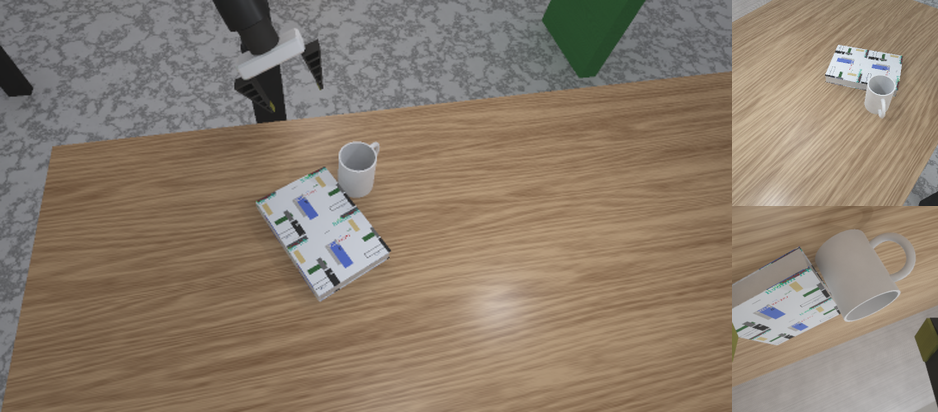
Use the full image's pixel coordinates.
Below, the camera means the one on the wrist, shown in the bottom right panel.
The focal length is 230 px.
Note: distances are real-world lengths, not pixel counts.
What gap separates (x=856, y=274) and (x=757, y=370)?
653 millimetres

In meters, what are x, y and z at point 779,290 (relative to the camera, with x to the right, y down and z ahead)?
(-0.066, -0.022, 0.265)

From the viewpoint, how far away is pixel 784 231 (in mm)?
223

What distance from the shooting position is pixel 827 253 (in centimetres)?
26.9

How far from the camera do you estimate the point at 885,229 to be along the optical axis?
1.017ft

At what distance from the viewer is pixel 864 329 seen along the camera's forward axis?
0.919 meters

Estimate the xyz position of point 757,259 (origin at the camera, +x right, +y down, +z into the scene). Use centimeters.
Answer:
(-8.7, -5.5, 24.3)

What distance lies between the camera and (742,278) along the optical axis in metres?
0.261

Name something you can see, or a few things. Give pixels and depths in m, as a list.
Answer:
- book (772, 301): 0.282 m
- mug (861, 272): 0.251 m

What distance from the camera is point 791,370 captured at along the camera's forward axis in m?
0.912

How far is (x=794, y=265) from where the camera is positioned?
0.832 feet

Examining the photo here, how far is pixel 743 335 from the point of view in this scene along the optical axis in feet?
1.119
